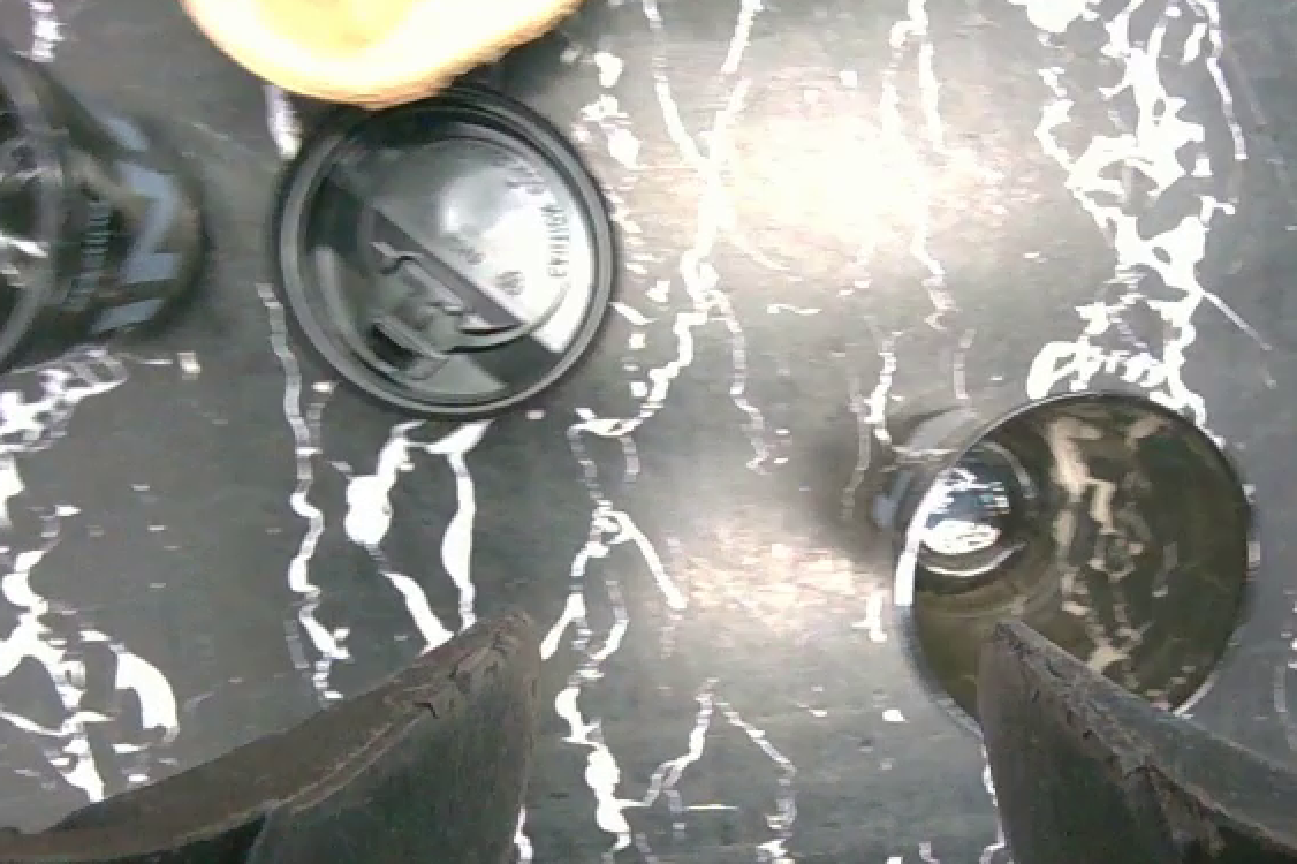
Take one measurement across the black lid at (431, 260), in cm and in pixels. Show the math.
Real size ~ 9.5 cm
Edges: (281, 292), (608, 224)
Size in the image = sqrt((608 - 281)**2 + (292 - 224)**2) = 334 px
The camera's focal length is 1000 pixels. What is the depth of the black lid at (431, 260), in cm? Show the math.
Distance from the camera = focal length * real size / size in the image = 1000 * 9.5 / 334 = 28.4 cm
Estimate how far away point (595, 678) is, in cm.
31.9
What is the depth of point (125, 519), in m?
0.291
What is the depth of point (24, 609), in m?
0.292
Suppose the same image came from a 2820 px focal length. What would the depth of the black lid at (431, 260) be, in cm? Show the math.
Distance from the camera = focal length * real size / size in the image = 2820 * 9.5 / 334 = 80.2 cm
